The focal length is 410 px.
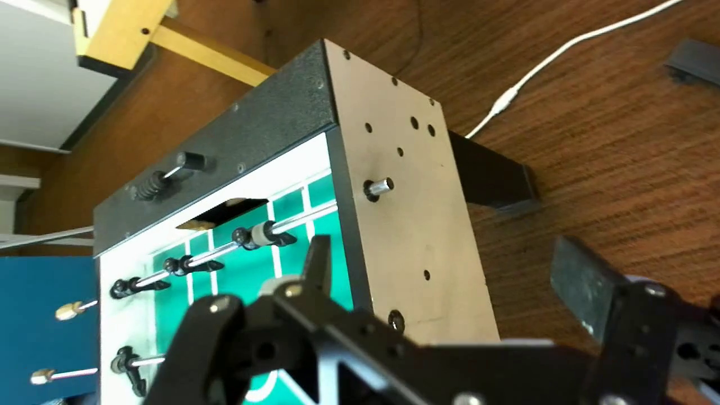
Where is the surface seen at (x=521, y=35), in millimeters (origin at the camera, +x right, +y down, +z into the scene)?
(456, -486, 1195)

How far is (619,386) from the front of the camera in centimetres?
7.2

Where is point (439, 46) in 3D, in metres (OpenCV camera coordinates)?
(0.249, -0.518, 1.361)

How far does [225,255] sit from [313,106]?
0.39 m

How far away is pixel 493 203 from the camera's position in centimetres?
102.8

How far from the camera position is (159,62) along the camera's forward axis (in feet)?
8.51

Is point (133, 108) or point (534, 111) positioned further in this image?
point (133, 108)

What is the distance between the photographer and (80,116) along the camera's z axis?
2997 mm

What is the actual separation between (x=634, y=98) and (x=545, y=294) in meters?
0.54

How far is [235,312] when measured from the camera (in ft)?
0.34

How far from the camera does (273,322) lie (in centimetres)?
11.2

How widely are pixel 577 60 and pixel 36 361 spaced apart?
6.068ft

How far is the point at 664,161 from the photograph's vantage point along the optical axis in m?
0.97

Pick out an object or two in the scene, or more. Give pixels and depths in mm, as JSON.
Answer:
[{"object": "bare rod stub", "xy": [382, 186], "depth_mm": 455}]

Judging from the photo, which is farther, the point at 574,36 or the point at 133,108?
the point at 133,108

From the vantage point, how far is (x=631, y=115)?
3.325 ft

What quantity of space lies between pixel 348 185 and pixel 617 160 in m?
0.87

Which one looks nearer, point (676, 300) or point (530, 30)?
point (676, 300)
